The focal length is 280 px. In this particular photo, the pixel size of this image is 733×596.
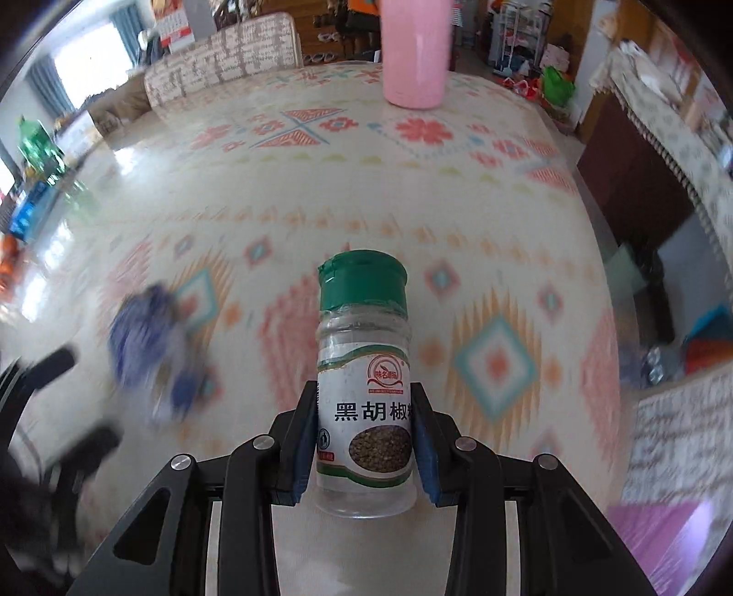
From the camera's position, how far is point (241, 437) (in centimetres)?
12.6

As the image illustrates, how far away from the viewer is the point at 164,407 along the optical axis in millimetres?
134

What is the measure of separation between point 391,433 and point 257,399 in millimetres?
78

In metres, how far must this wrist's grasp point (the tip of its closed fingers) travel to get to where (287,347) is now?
0.047

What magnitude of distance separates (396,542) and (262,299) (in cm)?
14.9

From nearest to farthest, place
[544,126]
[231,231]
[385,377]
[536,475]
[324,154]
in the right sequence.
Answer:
1. [536,475]
2. [385,377]
3. [231,231]
4. [324,154]
5. [544,126]

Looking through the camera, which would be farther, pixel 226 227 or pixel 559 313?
pixel 226 227

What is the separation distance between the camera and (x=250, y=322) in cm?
15.2

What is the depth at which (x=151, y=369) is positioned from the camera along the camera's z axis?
143 millimetres

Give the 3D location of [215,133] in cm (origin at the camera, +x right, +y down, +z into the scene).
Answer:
(-18.0, -22.5, 25.7)

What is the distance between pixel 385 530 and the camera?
4.12 inches

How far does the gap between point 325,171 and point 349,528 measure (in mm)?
234

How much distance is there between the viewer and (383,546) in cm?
10.1

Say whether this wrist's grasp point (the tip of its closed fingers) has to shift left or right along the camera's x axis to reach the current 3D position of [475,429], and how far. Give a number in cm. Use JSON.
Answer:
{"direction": "right", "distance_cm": 5.5}

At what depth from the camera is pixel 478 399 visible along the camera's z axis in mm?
127

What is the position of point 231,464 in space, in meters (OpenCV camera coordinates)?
(-0.036, 0.041, 0.065)

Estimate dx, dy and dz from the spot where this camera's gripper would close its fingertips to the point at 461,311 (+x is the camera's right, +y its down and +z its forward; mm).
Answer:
(53, -39, 17)

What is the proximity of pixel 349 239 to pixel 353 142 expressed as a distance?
11.4cm

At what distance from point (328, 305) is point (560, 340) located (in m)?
0.133

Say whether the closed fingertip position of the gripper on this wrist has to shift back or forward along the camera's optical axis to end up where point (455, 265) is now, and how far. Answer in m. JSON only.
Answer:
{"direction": "forward", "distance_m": 0.028}

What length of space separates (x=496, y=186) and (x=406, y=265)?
0.360ft

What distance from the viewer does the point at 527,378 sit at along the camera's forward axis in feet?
0.421

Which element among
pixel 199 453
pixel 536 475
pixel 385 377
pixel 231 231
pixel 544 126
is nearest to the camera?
pixel 536 475

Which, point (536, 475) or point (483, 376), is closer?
point (536, 475)

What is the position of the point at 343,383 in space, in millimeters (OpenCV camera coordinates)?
(-6, 23, 97)

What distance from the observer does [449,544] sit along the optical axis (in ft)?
0.323

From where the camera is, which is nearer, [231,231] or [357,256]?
[357,256]
